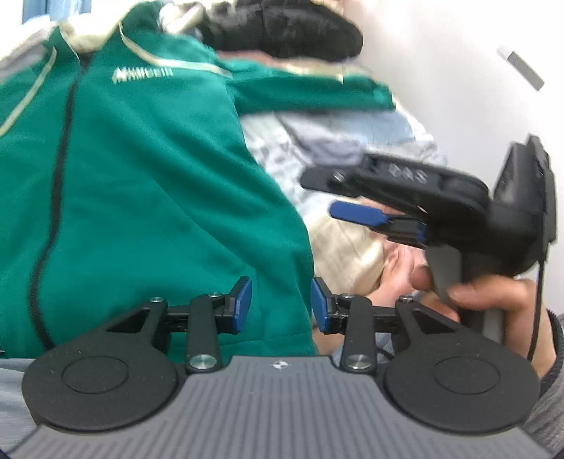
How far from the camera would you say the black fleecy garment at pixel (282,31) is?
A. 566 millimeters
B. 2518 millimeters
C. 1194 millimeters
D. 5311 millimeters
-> A.
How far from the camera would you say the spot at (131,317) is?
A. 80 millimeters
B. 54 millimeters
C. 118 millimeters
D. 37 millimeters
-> A.
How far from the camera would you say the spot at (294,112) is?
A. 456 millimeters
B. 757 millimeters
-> A.
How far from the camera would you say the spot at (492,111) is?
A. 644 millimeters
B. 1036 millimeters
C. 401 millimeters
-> B.
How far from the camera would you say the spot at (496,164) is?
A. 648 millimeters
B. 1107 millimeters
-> B.
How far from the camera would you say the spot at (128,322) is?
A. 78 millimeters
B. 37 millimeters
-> A.
